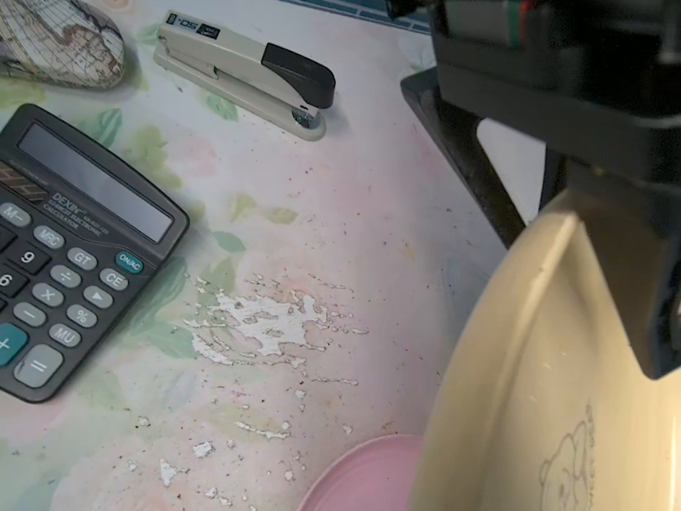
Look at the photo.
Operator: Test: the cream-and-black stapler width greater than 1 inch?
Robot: yes
